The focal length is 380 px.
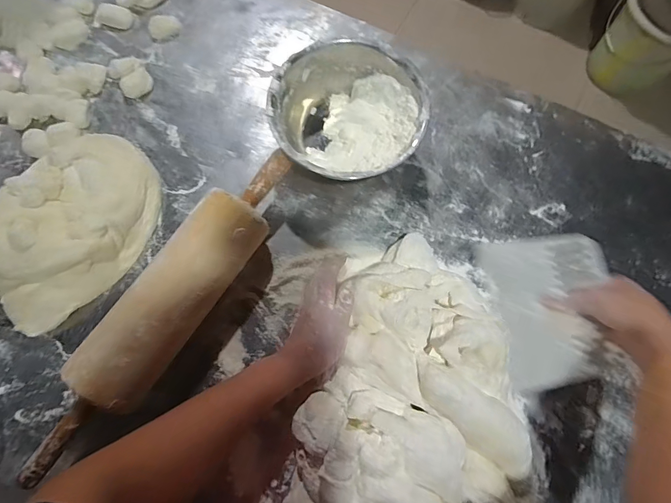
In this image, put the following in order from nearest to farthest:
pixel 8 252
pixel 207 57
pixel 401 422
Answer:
pixel 401 422 < pixel 8 252 < pixel 207 57

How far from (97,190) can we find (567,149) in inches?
23.76

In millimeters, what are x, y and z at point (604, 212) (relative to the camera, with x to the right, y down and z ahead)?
(351, -52, 503)

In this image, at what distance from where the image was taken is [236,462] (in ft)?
1.28

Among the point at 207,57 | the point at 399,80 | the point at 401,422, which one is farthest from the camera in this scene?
the point at 207,57

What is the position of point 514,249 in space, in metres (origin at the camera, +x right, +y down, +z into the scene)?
(0.220, -0.003, 0.473)

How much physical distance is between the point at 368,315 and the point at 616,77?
1436 millimetres

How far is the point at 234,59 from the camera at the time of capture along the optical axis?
541 millimetres

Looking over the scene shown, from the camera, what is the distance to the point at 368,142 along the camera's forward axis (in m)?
0.48

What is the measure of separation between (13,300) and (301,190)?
1.130ft

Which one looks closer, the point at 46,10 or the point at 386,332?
the point at 386,332

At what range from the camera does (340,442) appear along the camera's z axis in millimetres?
339

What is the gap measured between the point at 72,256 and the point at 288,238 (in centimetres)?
23.8

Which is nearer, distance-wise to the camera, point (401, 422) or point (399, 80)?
point (401, 422)

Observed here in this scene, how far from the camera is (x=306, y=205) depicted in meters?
0.49

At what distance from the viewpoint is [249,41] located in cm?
54.8

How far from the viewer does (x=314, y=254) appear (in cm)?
47.2

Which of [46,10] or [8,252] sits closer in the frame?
[8,252]

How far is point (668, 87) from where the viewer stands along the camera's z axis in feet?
4.20

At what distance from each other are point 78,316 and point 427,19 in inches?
63.19

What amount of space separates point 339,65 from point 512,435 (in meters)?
0.47

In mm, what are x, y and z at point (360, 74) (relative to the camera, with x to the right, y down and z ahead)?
(33, -237, 497)

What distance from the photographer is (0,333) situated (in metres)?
0.40
